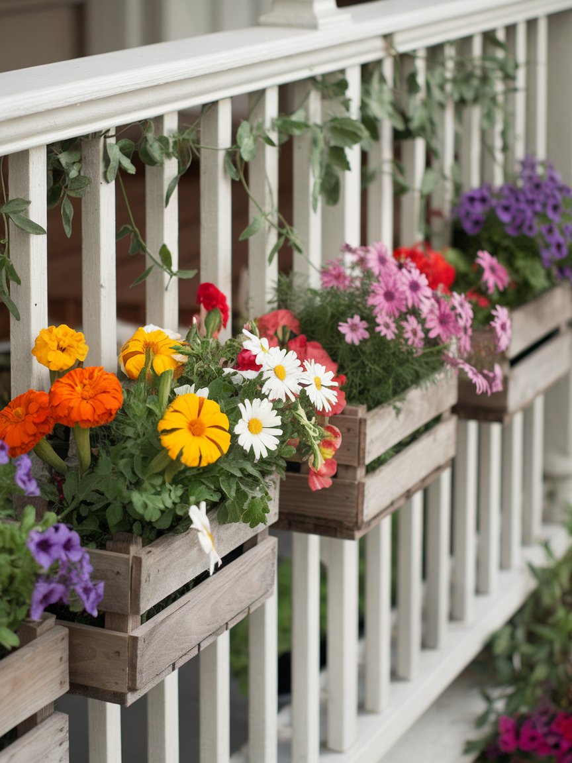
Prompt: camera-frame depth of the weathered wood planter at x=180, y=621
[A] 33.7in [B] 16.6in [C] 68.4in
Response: C

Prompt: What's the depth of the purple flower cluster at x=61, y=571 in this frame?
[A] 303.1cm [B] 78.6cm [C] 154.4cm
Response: C

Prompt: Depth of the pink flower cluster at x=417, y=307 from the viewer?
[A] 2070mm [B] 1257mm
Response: A

